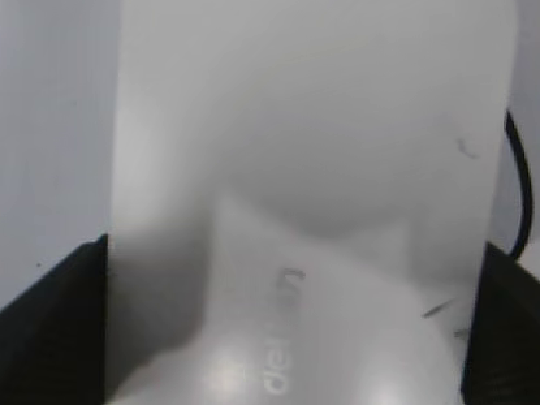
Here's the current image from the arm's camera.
i need the depth for the thin black stroke at 526,192
Use cm. Use a full sentence. -> Seen from the camera, the thin black stroke at 526,192 lies at a depth of 12.6 centimeters.
How far does the camera sit from the eraser at 306,186? Use cm. Use a full sentence. -> The camera sees the eraser at 306,186 at a depth of 9.9 centimeters.
For this image, determine the depth of the surface at 185,358. Use cm. Use a full sentence. -> The surface at 185,358 lies at roughly 10.8 centimeters from the camera.
Next, the distance between the thin black stroke at 526,192 and the surface at 173,155. Use cm. Use a full sentence. -> Between the thin black stroke at 526,192 and the surface at 173,155, the distance is 7.1 centimeters.
